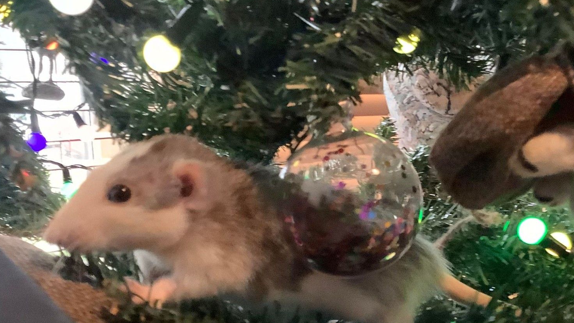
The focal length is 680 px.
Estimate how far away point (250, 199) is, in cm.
20.1
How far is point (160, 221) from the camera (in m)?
0.190
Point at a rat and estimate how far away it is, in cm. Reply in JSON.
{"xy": [233, 240], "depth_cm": 19.6}
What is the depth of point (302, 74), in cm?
15.9
